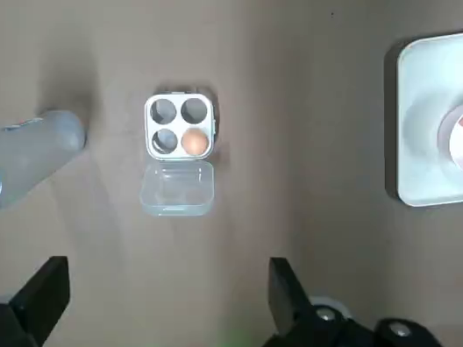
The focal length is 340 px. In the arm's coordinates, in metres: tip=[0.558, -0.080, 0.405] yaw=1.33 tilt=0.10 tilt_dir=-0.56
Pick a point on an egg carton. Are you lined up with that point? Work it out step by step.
Egg carton: at (178, 125)
Where the gripper would land: (195, 132)
Error right in the picture ≈ -0.026 m
Error up in the picture ≈ 0.009 m
Picture right, in the arm's axes = (cos(yaw), sin(yaw)) = (cos(1.33), sin(1.33)) = (0.238, 0.971)
Picture up, in the arm's axes = (-sin(yaw), cos(yaw)) = (-0.971, 0.238)
Move = error right × picture right + error up × picture up = -0.026 × (0.238, 0.971) + 0.009 × (-0.971, 0.238) = (-0.015, -0.023) m
New position = tip + move = (0.558, -0.080) + (-0.015, -0.023) = (0.543, -0.103) m
Length of the move = √((-0.015)² + (-0.023)²) = 0.027 m
Lined up (within 0.02 m)? 0.027 ≥ 0.02, so no
